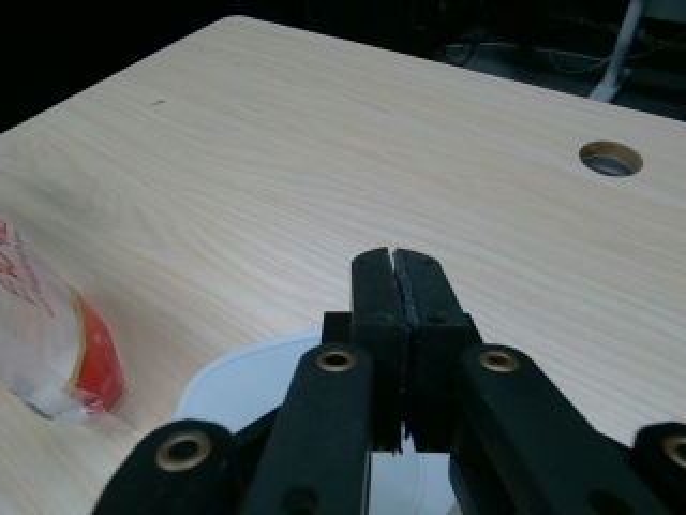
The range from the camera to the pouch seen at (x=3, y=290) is 20 centimetres.
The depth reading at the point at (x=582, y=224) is 34 centimetres.
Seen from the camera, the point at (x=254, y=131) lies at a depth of 46 centimetres.
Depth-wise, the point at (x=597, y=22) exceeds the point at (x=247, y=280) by 140 centimetres.
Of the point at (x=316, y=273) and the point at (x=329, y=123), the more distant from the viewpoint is the point at (x=329, y=123).
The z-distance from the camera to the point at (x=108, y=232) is 38 centimetres.
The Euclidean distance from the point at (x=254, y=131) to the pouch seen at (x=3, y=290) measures 30 centimetres.
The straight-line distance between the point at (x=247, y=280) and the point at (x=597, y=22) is 196 centimetres.
